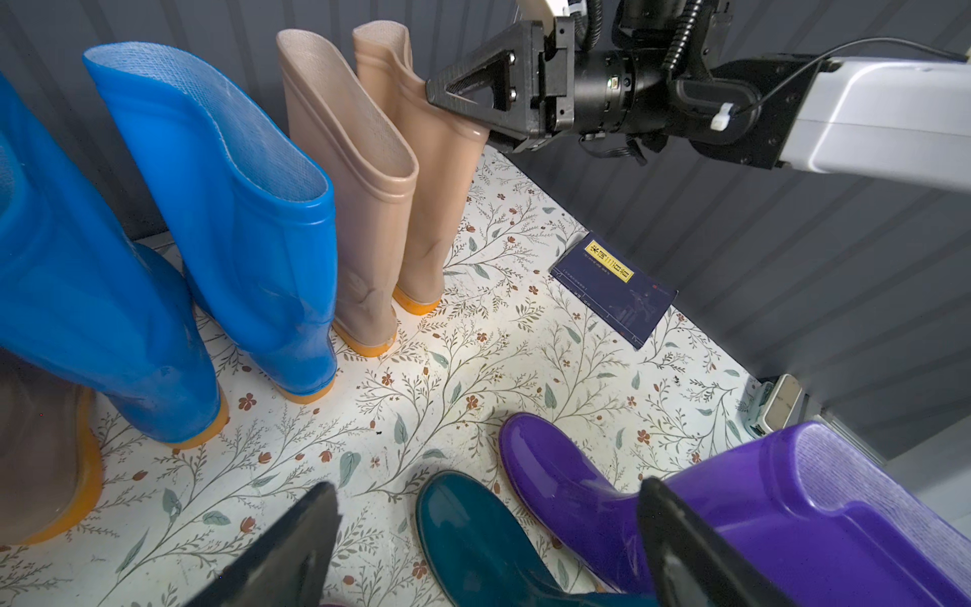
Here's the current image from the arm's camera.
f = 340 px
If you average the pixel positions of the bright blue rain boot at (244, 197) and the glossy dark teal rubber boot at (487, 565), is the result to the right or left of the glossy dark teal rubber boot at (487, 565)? left
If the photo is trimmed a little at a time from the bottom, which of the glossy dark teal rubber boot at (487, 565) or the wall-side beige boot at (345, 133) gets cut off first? the glossy dark teal rubber boot
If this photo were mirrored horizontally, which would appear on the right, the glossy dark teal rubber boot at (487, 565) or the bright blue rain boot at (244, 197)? the bright blue rain boot
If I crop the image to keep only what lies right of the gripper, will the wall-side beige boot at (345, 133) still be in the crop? no
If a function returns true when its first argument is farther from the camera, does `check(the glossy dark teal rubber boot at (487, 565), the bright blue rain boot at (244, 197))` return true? yes
